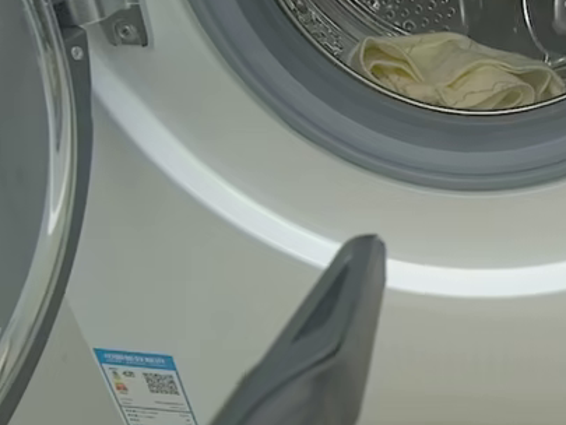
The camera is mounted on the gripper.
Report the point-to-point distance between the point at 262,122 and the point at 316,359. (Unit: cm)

Just about 37.7 cm.

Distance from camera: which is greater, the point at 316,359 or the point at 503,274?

Looks like the point at 503,274.

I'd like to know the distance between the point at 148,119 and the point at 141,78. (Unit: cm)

About 2.7 cm apart.

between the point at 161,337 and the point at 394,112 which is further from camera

The point at 161,337, by depth.

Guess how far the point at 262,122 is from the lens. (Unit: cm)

Roughly 45.8 cm.

